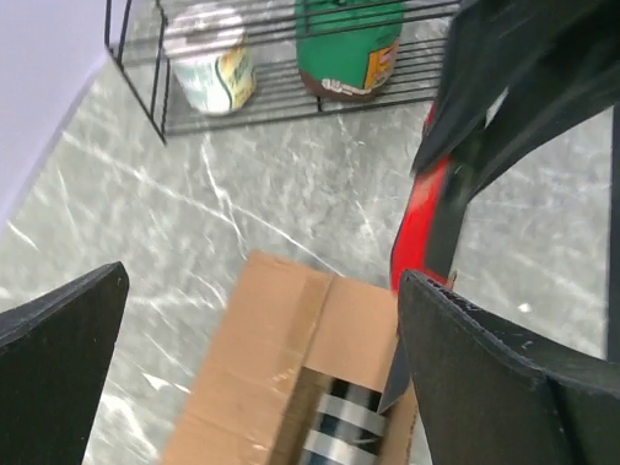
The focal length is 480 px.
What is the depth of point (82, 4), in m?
0.700
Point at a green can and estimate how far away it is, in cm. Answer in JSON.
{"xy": [348, 7], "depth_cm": 50.6}
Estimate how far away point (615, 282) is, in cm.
47.7
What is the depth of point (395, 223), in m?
0.544
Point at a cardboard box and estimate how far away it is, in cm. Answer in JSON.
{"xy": [301, 326], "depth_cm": 39.7}
